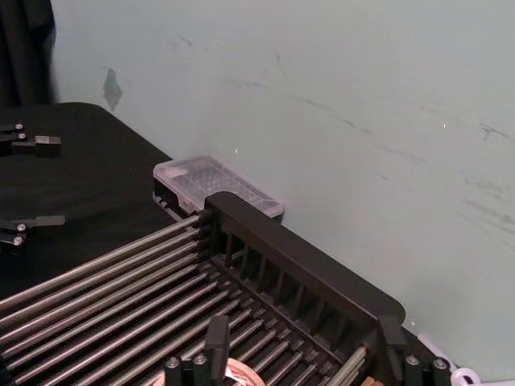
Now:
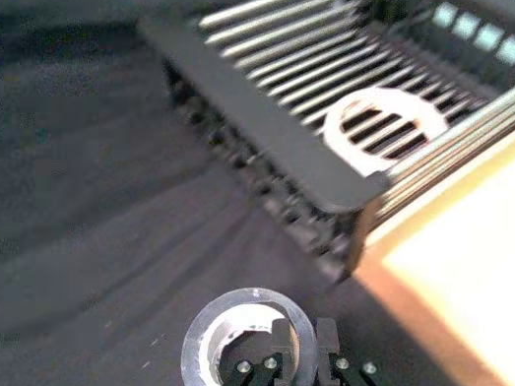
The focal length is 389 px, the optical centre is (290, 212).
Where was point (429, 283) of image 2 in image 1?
out of view
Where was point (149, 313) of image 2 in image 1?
out of view
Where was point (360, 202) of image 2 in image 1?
out of view
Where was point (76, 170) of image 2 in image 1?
out of view
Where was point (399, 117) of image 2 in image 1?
[232, 379]
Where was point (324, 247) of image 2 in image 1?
out of view
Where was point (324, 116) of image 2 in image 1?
out of view
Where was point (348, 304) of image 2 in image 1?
out of view
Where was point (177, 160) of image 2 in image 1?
out of view
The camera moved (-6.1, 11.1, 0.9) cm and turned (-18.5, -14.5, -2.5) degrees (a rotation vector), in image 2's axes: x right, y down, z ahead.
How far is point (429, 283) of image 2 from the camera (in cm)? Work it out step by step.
Match in image 1: out of view, so can't triangulate
Depth: about 24.7 cm
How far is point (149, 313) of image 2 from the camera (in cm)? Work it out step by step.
Match in image 1: out of view, so can't triangulate
Depth: about 23.3 cm
